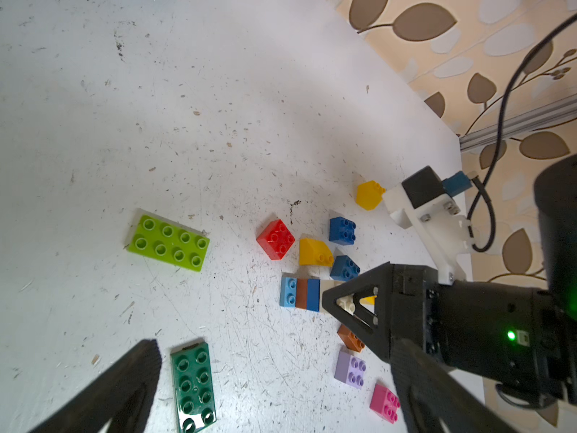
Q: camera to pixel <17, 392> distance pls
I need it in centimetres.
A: 14.8 centimetres
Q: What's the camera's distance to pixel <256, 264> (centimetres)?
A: 27.2 centimetres
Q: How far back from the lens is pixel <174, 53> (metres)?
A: 0.253 metres
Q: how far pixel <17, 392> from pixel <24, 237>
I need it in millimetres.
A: 96 millimetres
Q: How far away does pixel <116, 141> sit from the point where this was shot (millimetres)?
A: 206 millimetres
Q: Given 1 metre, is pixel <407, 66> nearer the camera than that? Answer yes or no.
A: Yes
